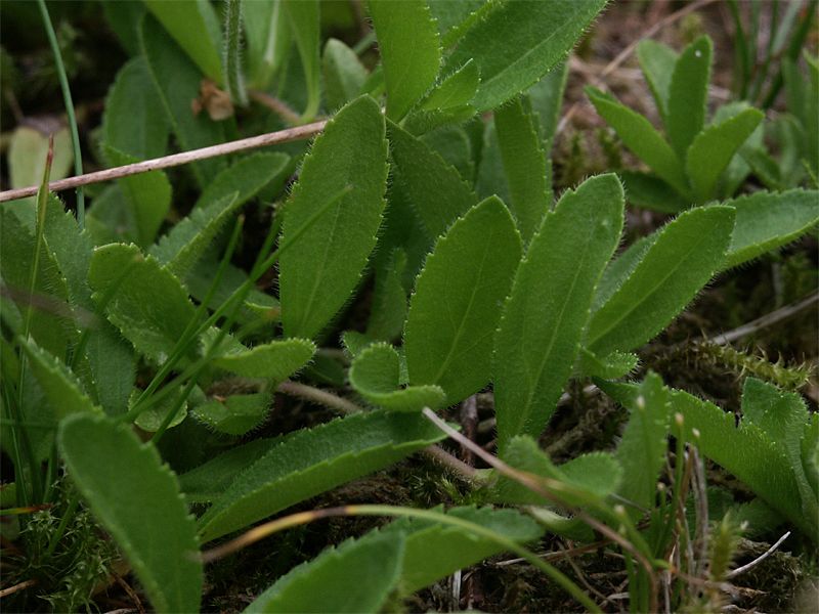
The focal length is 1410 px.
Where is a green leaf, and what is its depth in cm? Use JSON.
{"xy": [552, 304], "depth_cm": 14.4}
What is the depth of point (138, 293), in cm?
14.7
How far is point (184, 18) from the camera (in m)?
0.180
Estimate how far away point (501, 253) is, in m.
0.145
